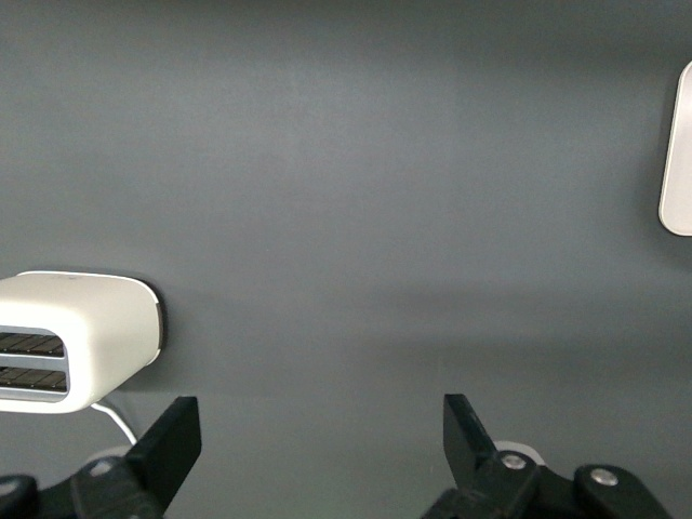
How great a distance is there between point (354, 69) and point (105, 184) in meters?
0.37

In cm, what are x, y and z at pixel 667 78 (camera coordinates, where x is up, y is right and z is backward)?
(22.4, 38.3, -50.0)

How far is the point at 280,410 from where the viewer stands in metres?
0.62

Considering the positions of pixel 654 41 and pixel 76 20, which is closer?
pixel 654 41

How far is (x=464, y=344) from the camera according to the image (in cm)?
58.0

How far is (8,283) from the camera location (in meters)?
0.52

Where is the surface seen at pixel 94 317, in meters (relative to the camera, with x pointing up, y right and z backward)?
(-0.059, -0.281, -0.459)

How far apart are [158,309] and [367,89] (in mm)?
410

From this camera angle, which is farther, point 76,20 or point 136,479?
point 76,20

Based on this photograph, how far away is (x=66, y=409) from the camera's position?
462mm

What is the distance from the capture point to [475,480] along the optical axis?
103mm

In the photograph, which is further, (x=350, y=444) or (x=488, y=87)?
(x=350, y=444)

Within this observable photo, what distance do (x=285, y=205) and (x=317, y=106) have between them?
13.4 cm

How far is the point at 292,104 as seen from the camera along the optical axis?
53.4 cm

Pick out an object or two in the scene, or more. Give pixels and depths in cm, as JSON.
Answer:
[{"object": "toaster", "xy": [76, 335], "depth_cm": 43.8}]

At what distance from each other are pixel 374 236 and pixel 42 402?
431mm

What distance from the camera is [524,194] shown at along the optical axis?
537 millimetres

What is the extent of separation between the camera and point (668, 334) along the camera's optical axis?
0.56 m
